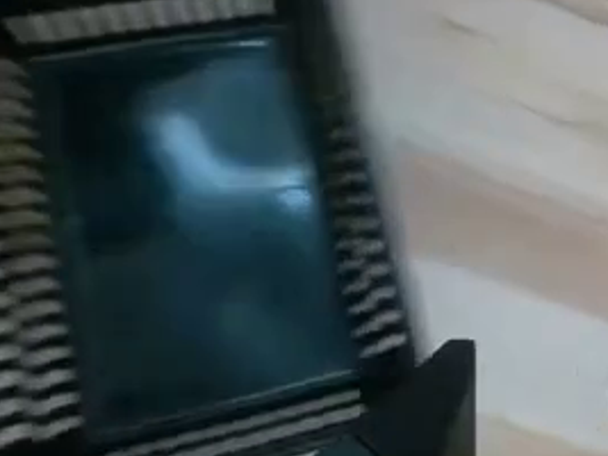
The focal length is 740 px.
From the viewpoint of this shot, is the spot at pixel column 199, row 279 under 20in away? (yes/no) yes
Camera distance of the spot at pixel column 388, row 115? Around 267mm.
